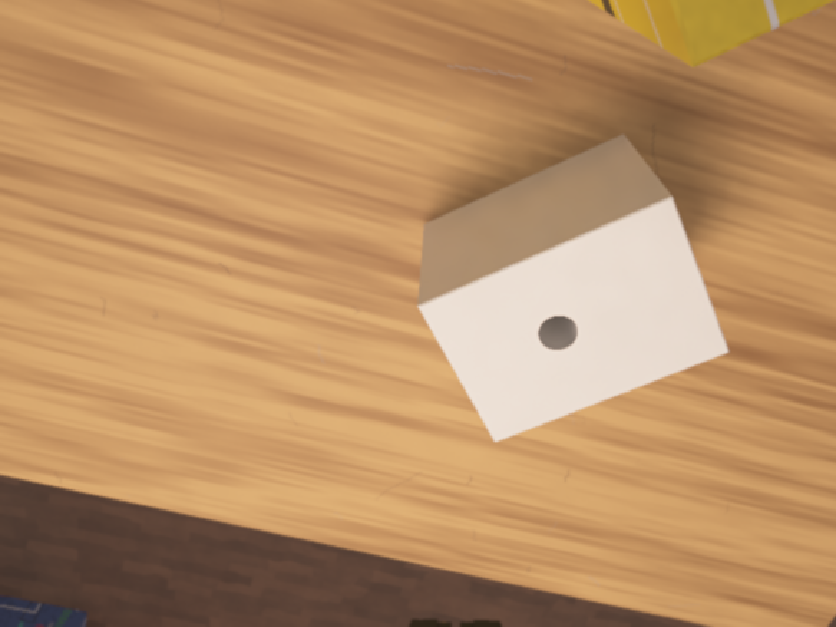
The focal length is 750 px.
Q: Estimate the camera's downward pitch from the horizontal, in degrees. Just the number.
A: 61
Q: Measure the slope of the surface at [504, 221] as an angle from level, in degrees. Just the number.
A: 90
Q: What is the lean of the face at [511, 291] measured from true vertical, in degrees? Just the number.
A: 90
